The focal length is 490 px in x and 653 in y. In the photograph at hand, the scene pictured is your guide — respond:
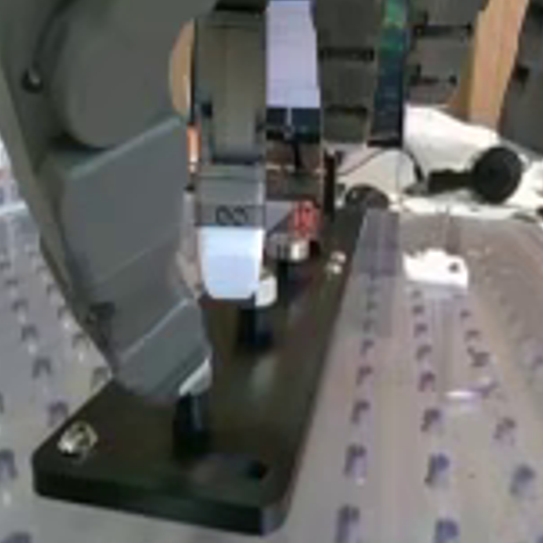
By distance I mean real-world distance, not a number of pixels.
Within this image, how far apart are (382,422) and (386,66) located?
1054 millimetres

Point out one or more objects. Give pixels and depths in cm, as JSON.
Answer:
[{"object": "silver nut", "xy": [267, 293], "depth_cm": 21.0}]

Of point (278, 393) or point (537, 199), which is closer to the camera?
point (278, 393)

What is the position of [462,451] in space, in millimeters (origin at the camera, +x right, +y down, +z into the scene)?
(60, 43, 149)

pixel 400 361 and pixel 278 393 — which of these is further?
pixel 400 361

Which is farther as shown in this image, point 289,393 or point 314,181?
point 314,181

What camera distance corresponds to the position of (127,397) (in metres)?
0.162

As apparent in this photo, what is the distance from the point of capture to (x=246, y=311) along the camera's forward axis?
0.209m

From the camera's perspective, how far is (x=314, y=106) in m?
1.181

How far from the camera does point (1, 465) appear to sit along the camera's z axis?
0.144 metres

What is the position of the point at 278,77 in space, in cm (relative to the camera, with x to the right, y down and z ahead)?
(1.9, -35.7, 121.2)

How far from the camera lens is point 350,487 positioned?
136 millimetres

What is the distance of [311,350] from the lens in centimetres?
19.5

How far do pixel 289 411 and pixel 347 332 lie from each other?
0.273 feet

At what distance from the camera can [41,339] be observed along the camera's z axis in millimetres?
222

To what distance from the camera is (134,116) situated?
7.3 cm

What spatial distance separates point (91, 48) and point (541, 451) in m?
0.152

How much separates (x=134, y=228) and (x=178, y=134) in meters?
0.014
